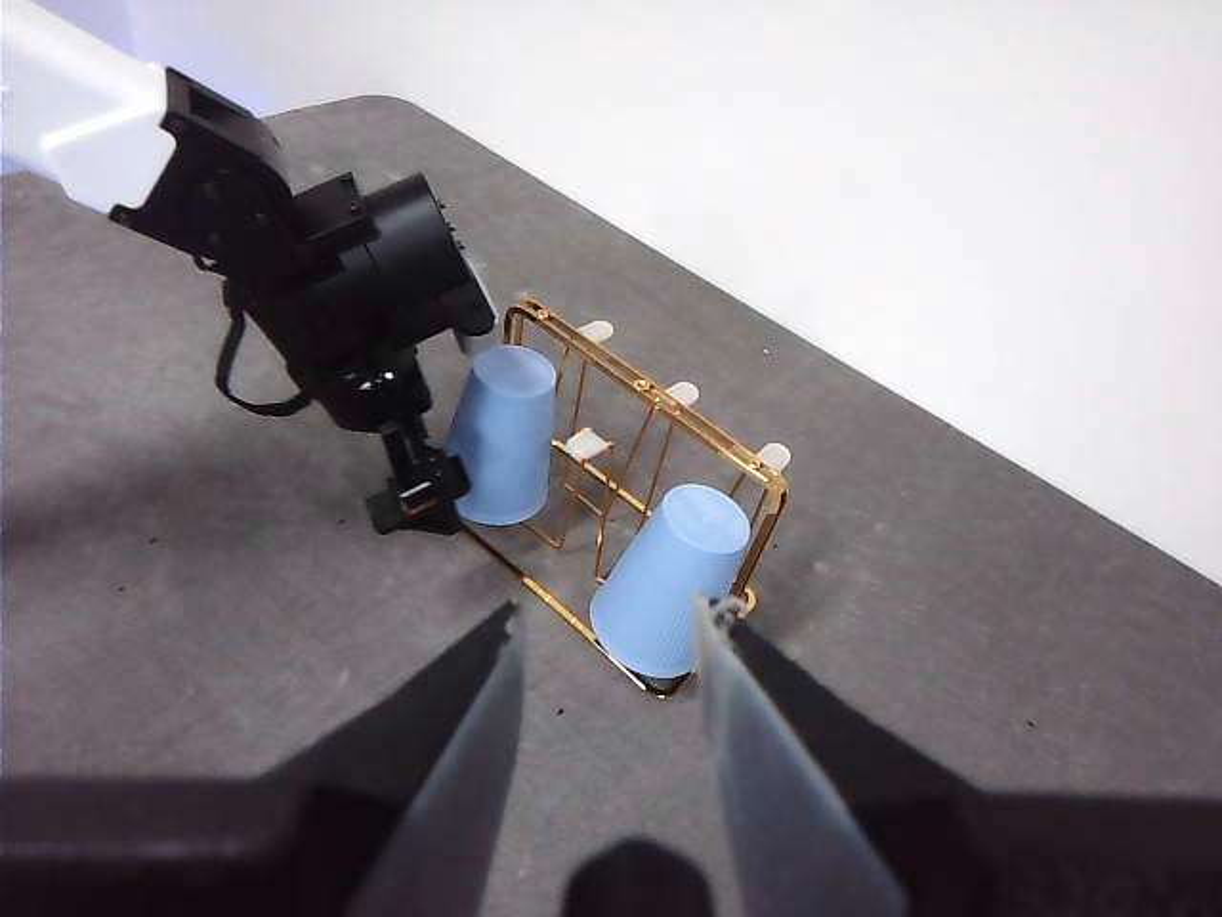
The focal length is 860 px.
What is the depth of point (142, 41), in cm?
137.4
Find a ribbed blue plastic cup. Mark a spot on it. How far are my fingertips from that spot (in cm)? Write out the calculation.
Where the fingertips would meet: pixel (625, 622), depth ≈ 13.4 cm
Ribbed blue plastic cup: pixel (684, 554), depth ≈ 49.3 cm
Ahead = object depth - fingertip depth = 49.3 - 13.4 = 35.9 cm
Right of the fingertips ≈ 3.4 cm
Down from the fingertips ≈ 3.1 cm
Straight-line distance = √(ahead² + right² + down²) = √(35.9² + 3.4² + 3.1²) = 36.2 cm
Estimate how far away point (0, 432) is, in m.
0.616
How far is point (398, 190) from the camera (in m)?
0.421
